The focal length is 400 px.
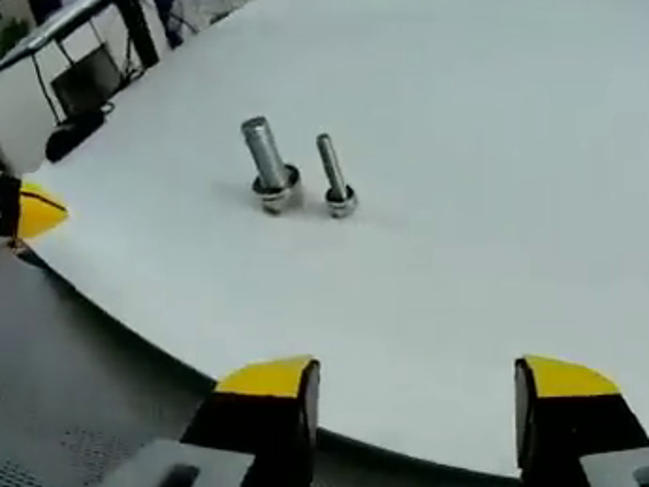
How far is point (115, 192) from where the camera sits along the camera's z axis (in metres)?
0.365

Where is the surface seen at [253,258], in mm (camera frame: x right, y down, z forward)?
(-47, 11, 260)

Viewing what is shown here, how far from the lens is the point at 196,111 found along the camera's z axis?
43.6 cm

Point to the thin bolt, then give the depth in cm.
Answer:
[333, 172], 24.7 cm

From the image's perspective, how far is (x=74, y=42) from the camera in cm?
205.2

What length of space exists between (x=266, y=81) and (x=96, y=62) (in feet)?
7.112

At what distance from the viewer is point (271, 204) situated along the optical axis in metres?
0.276

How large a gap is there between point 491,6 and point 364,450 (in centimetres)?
59.4

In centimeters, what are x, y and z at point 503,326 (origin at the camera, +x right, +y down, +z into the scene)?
(8.8, 4.5, 18.4)

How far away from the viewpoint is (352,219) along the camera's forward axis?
261 mm

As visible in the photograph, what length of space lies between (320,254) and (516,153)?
0.161m

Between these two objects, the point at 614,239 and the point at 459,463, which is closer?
the point at 459,463

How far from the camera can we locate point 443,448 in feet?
0.508

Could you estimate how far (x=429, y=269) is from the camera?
0.220 meters

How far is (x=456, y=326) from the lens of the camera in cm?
19.3

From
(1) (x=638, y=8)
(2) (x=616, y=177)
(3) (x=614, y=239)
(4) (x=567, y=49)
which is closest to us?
(3) (x=614, y=239)

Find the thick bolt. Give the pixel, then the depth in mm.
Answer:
(268, 160), 257 mm

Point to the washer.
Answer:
(275, 196)

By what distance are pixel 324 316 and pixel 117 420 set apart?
14.7 centimetres

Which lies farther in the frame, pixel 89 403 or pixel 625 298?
pixel 89 403
